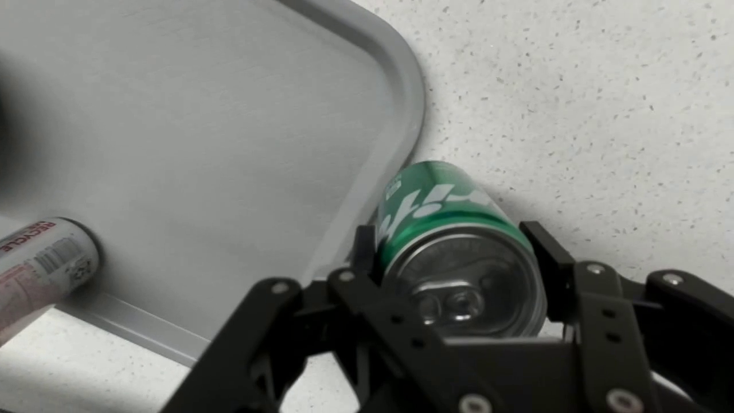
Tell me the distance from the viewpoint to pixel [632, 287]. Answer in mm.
121
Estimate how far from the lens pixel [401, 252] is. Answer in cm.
13.7
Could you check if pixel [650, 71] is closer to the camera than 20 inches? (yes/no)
Yes
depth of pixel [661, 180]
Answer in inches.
10.7
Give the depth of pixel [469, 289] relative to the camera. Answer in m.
0.138
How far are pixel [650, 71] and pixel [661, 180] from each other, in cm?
7.2
